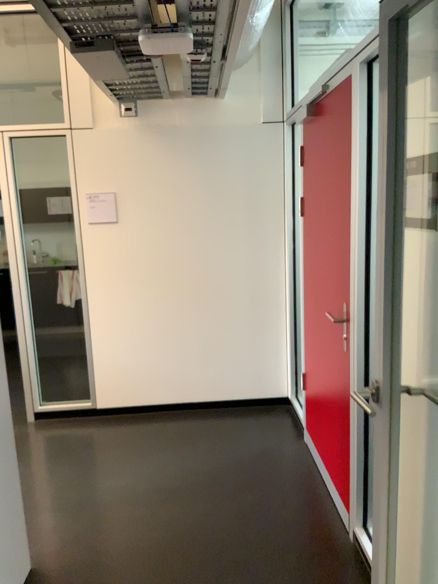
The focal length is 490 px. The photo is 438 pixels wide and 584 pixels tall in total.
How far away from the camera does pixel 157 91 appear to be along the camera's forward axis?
2844 millimetres

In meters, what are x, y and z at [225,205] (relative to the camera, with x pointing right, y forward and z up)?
(0.06, 3.60, 0.59)

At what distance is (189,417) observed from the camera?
374cm

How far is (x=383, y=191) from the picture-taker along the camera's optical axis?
1.41m

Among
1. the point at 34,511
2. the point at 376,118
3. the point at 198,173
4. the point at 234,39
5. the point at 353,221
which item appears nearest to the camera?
the point at 376,118

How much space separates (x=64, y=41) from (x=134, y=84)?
72 centimetres

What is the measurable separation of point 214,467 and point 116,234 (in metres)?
1.76

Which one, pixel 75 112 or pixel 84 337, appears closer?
pixel 75 112

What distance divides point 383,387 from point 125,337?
258 centimetres

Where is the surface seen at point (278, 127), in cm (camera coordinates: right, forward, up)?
(44, 353, 114)

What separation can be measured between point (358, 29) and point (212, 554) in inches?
116

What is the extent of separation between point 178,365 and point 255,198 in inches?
55.1

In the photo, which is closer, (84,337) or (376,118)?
(376,118)

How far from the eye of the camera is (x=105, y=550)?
7.60 ft

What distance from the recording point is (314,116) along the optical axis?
2.47 metres

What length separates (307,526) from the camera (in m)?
2.42

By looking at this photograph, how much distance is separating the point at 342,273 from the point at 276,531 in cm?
130

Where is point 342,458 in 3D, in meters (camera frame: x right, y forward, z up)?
(0.64, 2.52, -0.89)

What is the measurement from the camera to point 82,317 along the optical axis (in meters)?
3.72

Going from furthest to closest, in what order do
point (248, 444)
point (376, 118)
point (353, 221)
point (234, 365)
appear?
point (234, 365)
point (248, 444)
point (353, 221)
point (376, 118)

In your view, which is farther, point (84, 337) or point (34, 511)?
point (84, 337)

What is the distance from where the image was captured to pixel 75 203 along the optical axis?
3570mm

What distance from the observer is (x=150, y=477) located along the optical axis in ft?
9.59
